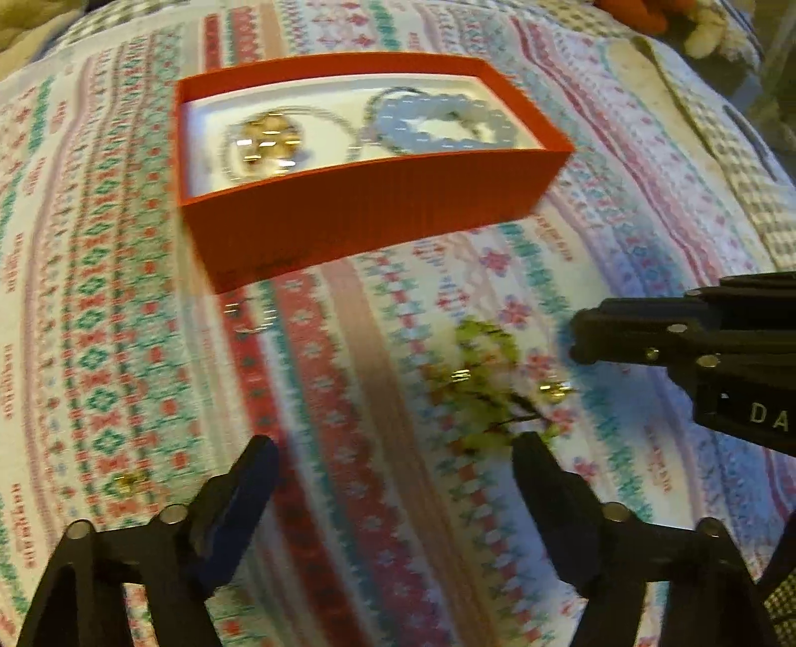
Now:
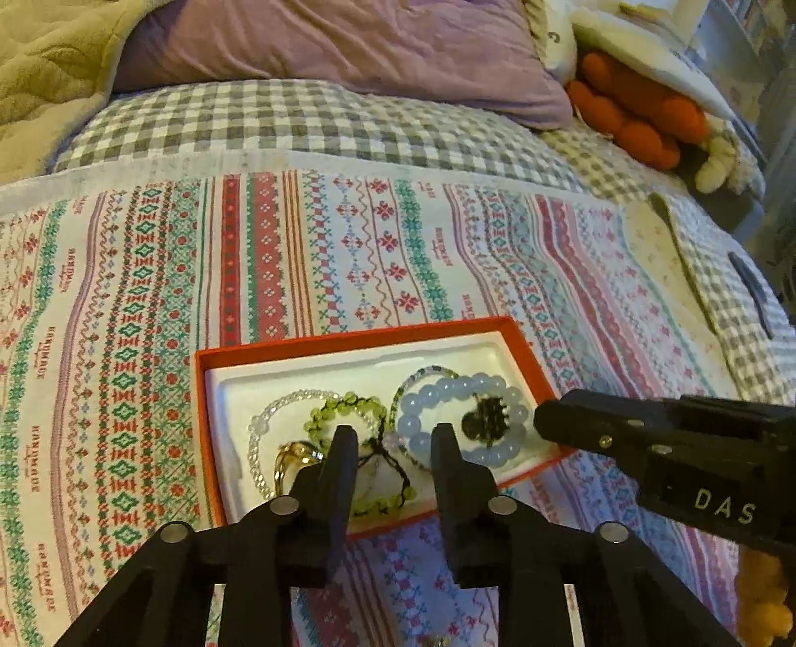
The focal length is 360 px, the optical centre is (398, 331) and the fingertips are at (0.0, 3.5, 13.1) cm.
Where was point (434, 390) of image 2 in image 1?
[411, 101]
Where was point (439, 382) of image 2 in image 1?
[416, 97]
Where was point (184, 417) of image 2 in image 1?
[164, 176]
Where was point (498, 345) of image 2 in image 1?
[477, 85]
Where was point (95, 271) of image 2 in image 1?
[85, 109]
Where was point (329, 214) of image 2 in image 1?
[305, 23]
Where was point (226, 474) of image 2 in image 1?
[193, 168]
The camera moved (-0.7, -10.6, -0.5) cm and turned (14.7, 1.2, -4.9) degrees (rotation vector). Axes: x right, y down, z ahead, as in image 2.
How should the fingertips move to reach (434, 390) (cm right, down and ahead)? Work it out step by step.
Same point in image 1: (411, 101)
Lens distortion: too large to triangulate
Estimated depth ≈ 18.8 cm
Right of the camera = (x − centre x) × depth ÷ focal length = (434 − 398) × 18.8 ÷ 360 = 1.9 cm
Down from the camera = (y − centre y) × depth ÷ focal length = (390 − 331) × 18.8 ÷ 360 = 3.1 cm
From the fingertips = (right, down, depth) − fingertips = (1.9, 3.1, 18.8) − (0.0, 3.5, 13.1) = (1.9, -0.4, 5.7) cm
Between the fingers? no
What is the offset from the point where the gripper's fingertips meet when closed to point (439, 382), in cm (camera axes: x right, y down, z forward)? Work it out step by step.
Same point in image 1: (416, 97)
Lens distortion: too large to triangulate
Estimated depth ≈ 19.3 cm
Right of the camera = (x − centre x) × depth ÷ focal length = (439 − 398) × 19.3 ÷ 360 = 2.2 cm
Down from the camera = (y − centre y) × depth ÷ focal length = (382 − 331) × 19.3 ÷ 360 = 2.7 cm
From the fingertips = (right, down, depth) − fingertips = (2.2, 2.7, 19.3) − (0.0, 3.5, 13.1) = (2.2, -0.8, 6.2) cm
Between the fingers? no
